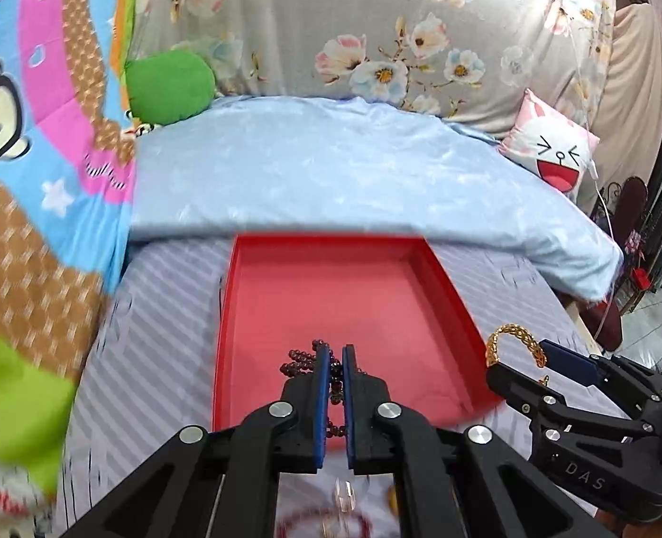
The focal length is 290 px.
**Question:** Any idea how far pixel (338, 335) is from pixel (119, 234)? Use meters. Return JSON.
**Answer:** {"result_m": 0.33}

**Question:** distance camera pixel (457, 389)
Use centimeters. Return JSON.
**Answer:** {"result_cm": 25}

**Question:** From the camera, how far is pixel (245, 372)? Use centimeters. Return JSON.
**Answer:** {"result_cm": 25}

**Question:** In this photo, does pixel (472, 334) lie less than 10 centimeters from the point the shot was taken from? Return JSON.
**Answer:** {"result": false}

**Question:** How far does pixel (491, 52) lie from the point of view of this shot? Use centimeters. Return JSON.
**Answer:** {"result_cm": 76}

